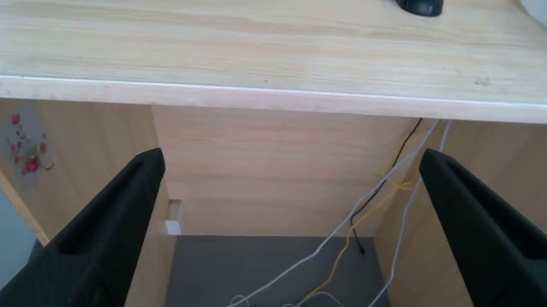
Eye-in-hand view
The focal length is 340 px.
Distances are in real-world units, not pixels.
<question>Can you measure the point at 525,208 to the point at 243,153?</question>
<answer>65 cm.</answer>
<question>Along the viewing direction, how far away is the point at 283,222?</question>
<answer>118 cm.</answer>
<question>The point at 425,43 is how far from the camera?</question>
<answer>35 cm.</answer>
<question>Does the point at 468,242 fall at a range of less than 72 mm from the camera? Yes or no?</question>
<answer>No.</answer>
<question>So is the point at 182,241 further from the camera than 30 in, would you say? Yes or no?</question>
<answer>Yes.</answer>
